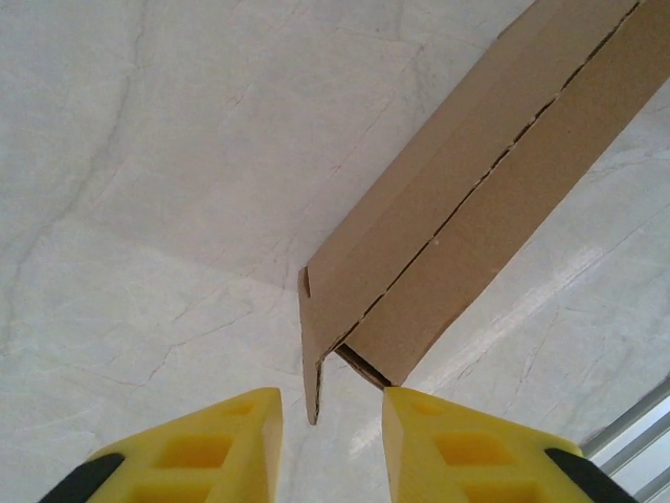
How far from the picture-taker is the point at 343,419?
280 millimetres

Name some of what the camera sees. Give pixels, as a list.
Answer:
- paper box [492, 178]

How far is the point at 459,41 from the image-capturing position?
0.272 m

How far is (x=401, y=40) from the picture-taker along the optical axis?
27.2cm

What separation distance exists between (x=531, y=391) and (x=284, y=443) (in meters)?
0.173

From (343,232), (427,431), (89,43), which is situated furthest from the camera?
(89,43)

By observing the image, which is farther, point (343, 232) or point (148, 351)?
point (148, 351)

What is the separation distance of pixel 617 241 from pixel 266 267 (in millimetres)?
237

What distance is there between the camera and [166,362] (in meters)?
0.280

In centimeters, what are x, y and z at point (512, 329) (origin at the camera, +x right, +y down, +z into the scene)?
(12.4, 5.2, 27.7)

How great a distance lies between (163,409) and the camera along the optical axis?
28.1 centimetres

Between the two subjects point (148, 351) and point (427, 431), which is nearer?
point (427, 431)

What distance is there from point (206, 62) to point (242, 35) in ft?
0.098

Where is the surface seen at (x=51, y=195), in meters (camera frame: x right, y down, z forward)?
(-0.189, -0.039, 0.278)

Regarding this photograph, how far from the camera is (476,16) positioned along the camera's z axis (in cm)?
27.1

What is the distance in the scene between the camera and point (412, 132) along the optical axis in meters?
0.274

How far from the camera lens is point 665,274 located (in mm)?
275

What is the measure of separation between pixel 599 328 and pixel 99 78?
0.378 metres
